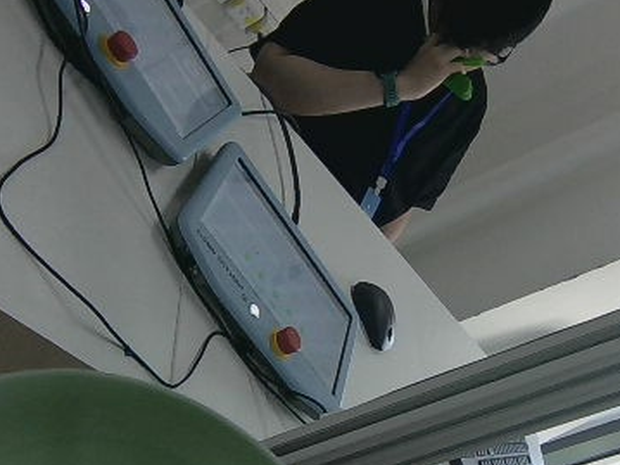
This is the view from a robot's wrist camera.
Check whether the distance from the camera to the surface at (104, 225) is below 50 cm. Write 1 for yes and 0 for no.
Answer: 0
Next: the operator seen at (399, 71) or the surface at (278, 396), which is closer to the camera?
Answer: The surface at (278, 396).
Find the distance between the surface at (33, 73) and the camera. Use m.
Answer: About 0.754 m.
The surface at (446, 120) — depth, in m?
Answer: About 1.614 m.
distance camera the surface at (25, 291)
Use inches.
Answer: About 24.8 in.
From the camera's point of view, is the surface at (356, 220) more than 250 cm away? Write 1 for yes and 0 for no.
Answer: 0
